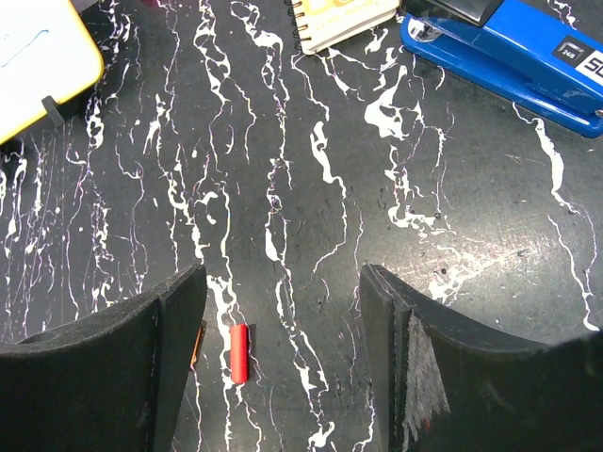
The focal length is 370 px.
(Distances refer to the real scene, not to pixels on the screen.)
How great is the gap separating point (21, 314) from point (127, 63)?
0.30 meters

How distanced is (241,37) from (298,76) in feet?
0.27

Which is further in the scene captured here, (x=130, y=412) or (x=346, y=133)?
(x=346, y=133)

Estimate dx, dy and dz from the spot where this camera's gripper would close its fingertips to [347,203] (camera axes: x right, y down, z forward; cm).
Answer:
(4.1, -3.6, 12.2)

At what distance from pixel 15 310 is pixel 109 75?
0.915ft

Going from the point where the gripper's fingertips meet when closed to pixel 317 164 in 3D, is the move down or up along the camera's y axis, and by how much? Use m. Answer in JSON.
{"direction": "up", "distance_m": 0.067}

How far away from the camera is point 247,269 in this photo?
11.62 inches

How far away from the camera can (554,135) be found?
0.23 m

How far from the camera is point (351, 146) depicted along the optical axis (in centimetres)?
27.9

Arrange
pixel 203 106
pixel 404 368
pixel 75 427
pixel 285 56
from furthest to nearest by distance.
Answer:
1. pixel 203 106
2. pixel 285 56
3. pixel 404 368
4. pixel 75 427

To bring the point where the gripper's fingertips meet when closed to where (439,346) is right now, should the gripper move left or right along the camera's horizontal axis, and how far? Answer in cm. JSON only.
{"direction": "right", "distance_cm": 3.4}

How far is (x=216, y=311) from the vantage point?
29.9cm

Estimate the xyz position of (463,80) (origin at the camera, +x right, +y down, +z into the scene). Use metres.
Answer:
(0.111, -0.103, 0.255)

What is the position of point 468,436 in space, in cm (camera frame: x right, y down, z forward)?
(2.9, 3.7, 6.5)

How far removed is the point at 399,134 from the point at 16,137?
1.566 ft

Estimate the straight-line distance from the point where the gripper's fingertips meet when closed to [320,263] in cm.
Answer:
12.4

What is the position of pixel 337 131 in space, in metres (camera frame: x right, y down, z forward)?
(0.027, -0.076, 0.286)

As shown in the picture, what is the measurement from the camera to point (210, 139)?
1.101ft

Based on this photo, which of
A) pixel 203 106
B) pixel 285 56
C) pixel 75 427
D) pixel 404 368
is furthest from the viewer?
pixel 203 106

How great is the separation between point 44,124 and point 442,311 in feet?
1.69

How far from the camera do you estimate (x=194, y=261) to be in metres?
0.32

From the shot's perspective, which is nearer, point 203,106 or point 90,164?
point 203,106

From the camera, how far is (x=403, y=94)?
270 mm

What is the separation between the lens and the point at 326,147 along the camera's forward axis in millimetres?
287

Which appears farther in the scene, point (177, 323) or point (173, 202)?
point (173, 202)

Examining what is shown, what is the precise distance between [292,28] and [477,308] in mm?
270

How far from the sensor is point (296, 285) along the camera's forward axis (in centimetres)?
27.6
